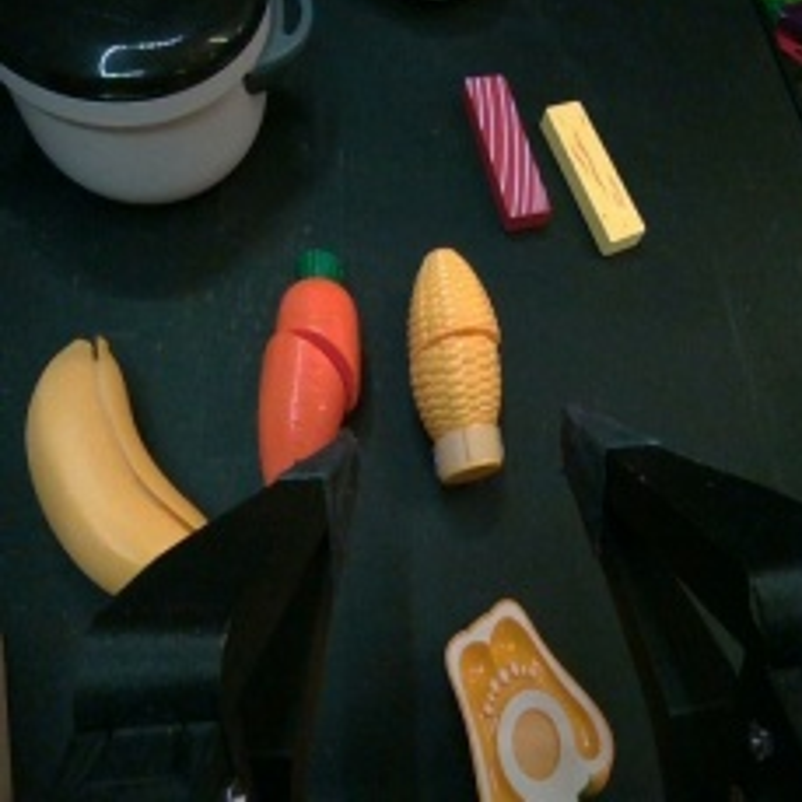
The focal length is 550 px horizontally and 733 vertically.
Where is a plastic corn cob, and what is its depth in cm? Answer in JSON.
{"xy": [457, 358], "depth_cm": 21.4}
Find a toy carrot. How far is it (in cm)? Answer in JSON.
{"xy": [309, 369], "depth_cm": 20.1}
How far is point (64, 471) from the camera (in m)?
0.174
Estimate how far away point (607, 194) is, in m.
0.299
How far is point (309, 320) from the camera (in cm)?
20.7
